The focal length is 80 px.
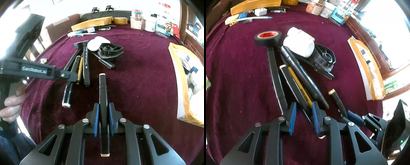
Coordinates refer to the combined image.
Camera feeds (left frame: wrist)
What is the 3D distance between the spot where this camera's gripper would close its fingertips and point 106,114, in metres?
0.03

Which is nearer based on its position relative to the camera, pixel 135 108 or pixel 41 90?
pixel 135 108

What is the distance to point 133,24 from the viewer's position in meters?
0.31

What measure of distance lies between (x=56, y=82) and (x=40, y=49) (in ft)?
5.18

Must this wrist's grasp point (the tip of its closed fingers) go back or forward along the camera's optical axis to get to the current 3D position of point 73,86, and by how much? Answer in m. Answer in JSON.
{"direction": "forward", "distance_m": 0.029}

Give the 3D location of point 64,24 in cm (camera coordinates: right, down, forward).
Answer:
(-71.9, -115.8, 100.3)

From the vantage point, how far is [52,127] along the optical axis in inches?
4.33

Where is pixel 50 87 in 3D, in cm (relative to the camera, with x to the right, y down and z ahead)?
(-13.0, 0.4, 16.7)

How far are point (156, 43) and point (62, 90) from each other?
0.37 meters

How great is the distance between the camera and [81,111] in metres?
0.12

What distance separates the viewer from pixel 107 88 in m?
0.15

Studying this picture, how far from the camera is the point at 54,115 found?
12.4 cm

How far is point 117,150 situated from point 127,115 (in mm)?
59

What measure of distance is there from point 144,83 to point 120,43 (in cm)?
17.5

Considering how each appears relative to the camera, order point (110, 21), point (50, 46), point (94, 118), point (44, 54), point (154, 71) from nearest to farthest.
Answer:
1. point (94, 118)
2. point (154, 71)
3. point (44, 54)
4. point (50, 46)
5. point (110, 21)

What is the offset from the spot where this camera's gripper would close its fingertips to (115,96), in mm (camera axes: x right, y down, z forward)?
(22, -18, 5)

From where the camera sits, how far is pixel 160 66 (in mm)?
160

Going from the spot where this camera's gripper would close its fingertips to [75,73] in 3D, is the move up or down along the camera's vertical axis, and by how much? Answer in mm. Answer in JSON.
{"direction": "up", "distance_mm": 60}

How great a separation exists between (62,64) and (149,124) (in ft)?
0.87

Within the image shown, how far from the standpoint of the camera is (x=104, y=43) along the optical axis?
187 mm

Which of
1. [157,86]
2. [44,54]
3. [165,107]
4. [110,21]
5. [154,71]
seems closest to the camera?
[165,107]

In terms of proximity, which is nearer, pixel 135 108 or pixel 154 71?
pixel 135 108

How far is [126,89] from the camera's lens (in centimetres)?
13.8

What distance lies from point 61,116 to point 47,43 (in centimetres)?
157.1

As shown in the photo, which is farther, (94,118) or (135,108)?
(135,108)

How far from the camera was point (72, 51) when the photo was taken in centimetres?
25.2

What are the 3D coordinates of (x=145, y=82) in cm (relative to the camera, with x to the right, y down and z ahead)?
(8.8, -0.6, 14.1)
